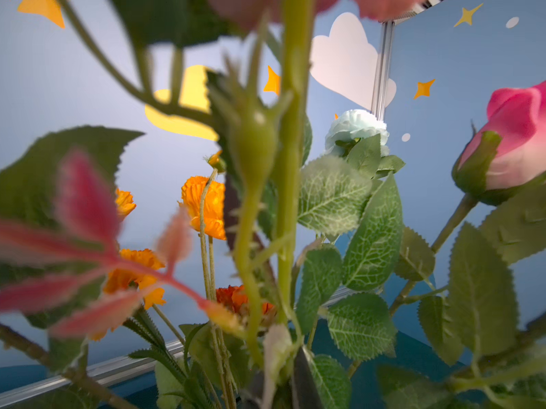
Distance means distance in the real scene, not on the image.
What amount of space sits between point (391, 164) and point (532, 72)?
0.539m

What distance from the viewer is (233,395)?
17.8cm

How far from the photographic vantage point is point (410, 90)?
722 mm

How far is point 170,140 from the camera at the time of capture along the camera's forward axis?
0.435 m

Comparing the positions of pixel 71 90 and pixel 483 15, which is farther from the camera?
pixel 483 15

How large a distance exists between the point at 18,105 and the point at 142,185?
6.69 inches

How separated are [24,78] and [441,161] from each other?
34.42 inches

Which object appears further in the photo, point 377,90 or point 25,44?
point 377,90

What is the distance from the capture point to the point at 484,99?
1.899 feet

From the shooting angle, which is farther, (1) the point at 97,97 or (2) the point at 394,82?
(2) the point at 394,82

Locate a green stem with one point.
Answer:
(288, 212)

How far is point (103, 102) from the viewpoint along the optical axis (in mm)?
379

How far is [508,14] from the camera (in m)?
0.551

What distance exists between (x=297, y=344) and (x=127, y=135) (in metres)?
0.087

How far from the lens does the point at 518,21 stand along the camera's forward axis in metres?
0.536

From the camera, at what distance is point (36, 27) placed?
0.336 meters

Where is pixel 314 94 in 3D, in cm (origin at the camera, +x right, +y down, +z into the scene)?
(11.4, -27.5, 64.1)

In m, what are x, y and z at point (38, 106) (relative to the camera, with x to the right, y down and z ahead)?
(-0.325, -0.127, 0.340)
